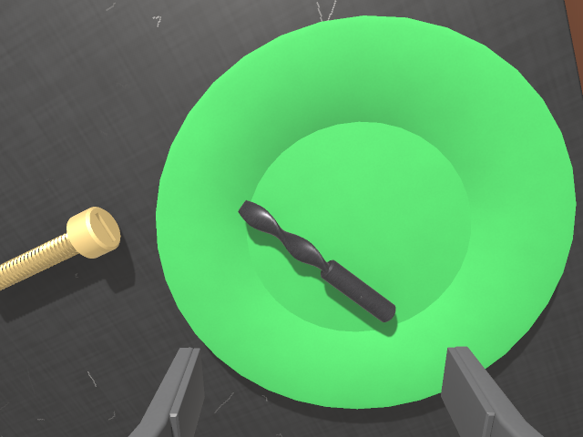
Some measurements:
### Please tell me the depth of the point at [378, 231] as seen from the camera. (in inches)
7.7

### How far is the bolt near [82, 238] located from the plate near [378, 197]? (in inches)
5.5

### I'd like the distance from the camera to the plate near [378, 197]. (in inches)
7.5

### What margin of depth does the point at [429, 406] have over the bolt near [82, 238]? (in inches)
1.9

